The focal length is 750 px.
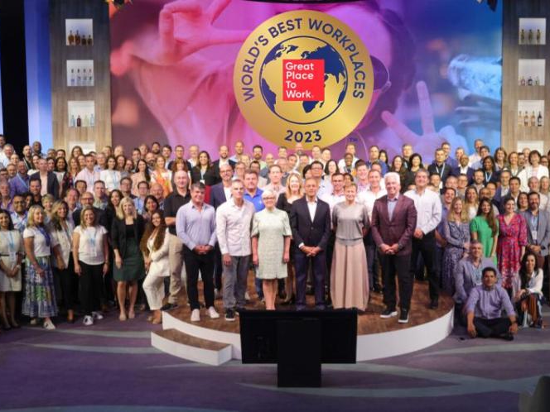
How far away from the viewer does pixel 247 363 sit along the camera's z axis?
6.45 meters

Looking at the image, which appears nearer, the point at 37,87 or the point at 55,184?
the point at 55,184

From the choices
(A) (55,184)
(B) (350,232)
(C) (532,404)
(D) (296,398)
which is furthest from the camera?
(A) (55,184)

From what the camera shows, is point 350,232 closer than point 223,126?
Yes

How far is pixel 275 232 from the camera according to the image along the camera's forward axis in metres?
7.41

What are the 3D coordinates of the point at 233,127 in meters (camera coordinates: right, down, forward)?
(-0.72, -1.40, 13.47)

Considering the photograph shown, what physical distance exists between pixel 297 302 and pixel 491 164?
4.03 metres

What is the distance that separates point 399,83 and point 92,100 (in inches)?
210

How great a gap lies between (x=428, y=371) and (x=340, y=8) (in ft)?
27.3

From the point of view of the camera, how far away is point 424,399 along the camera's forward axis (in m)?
5.91

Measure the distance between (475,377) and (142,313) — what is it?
412 centimetres

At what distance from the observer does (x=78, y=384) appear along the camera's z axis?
6450 millimetres

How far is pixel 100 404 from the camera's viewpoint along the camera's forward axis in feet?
19.5

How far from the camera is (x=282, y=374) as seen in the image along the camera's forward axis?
247 inches

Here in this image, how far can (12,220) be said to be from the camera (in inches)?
328

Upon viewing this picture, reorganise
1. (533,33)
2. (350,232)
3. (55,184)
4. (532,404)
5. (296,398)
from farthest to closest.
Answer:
(533,33), (55,184), (350,232), (296,398), (532,404)

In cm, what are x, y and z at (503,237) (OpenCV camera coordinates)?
(253, 35, 819)

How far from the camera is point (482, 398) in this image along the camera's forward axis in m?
5.89

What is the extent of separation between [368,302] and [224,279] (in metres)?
1.64

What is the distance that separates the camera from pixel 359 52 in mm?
13241

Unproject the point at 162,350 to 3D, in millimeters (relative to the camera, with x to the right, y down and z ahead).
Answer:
(-1094, 1417, 7450)

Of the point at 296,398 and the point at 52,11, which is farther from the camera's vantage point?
the point at 52,11

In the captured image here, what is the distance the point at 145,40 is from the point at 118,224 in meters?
5.72
